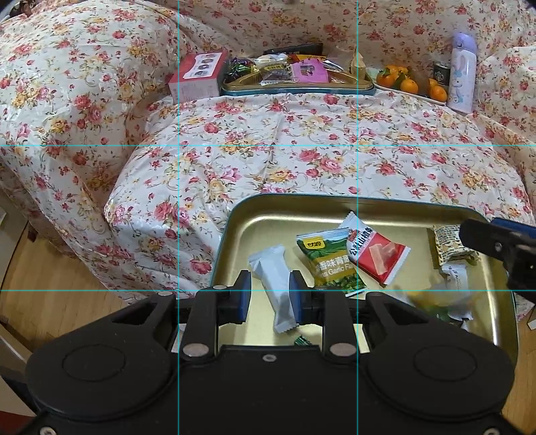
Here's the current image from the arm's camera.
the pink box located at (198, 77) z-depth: 40.6 cm.
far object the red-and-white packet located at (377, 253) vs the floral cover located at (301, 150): The floral cover.
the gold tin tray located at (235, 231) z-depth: 26.1 cm.
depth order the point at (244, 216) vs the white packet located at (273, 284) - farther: The point at (244, 216).
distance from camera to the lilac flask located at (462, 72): 35.4 cm.
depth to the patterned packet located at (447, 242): 22.5 cm.
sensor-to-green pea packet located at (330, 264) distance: 21.5 cm.
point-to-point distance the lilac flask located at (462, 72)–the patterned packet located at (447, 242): 43.5 cm.
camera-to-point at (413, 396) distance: 3.8 cm.
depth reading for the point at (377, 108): 41.4 cm.
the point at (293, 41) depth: 50.4 cm.
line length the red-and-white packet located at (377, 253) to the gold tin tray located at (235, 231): 14.9 cm.
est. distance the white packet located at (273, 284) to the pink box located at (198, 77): 40.4 cm.
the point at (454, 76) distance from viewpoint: 37.5 cm.
